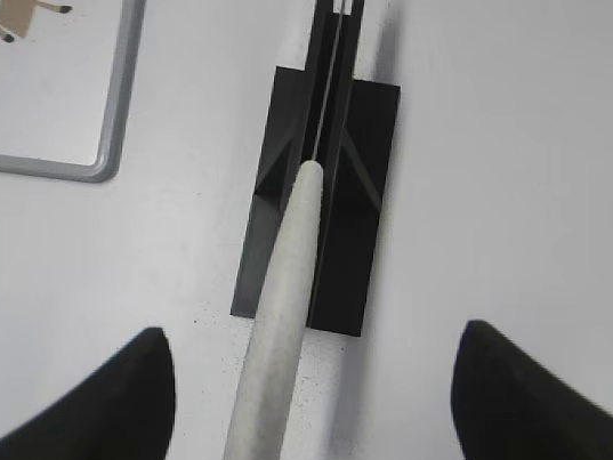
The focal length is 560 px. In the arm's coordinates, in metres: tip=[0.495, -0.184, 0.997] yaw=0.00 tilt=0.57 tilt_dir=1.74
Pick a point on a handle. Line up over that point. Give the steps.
Handle: at (276, 343)
Spot straight below the gripper: (349, 342)
Error right in the picture ≈ -0.020 m
Error up in the picture ≈ 0.004 m
Picture right, in the arm's axes = (cos(yaw), sin(yaw)) = (cos(0.00), sin(0.00)) = (1.000, 0.000)
Picture up, in the arm's axes = (-sin(yaw), cos(yaw)) = (0.000, 1.000)
Move = error right × picture right + error up × picture up = -0.020 × (1.000, 0.000) + 0.004 × (0.000, 1.000) = (-0.020, 0.004) m
Target = tip + move = (0.495, -0.184) + (-0.020, 0.004) = (0.475, -0.180) m
Length of the move = √((-0.020)² + 0.004²) = 0.02040 m
Lined up before moving (within 0.02 m)? 0.02040 ≥ 0.02, so no
